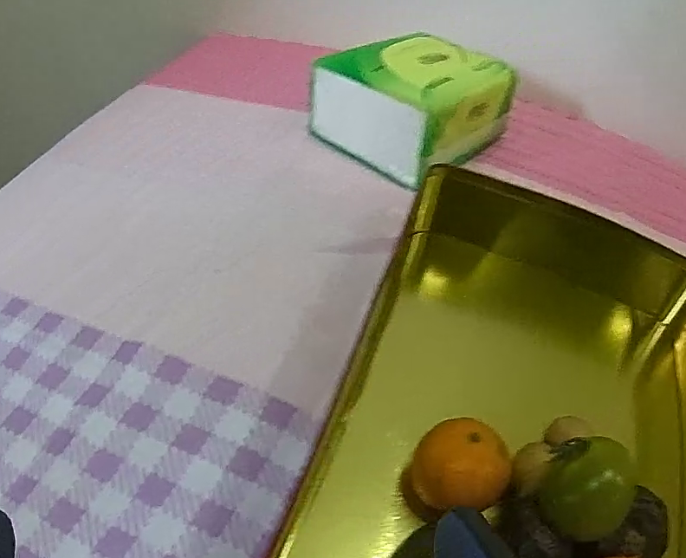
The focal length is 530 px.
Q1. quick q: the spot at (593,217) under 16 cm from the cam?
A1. no

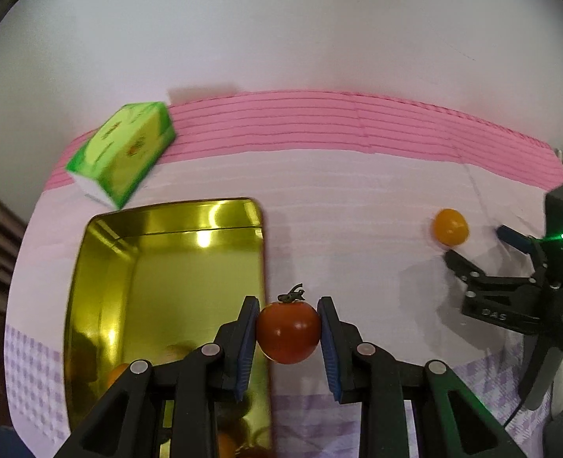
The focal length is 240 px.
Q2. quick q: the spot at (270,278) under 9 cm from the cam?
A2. no

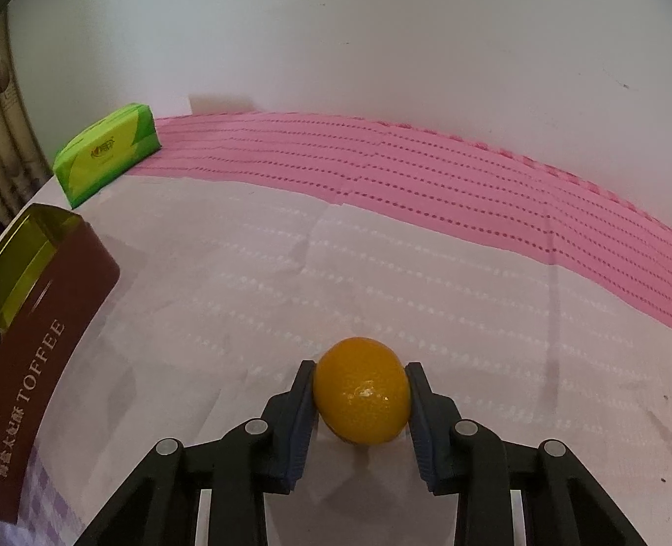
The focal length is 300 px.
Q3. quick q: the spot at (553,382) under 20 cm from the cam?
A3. yes

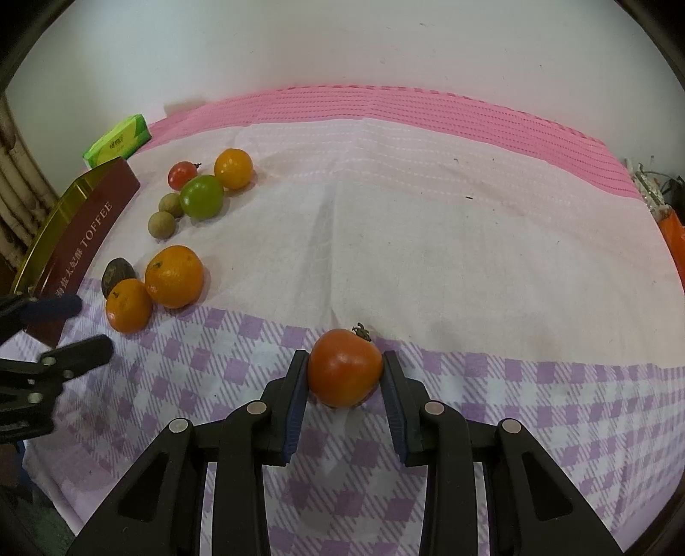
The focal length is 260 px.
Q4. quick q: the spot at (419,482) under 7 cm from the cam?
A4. no

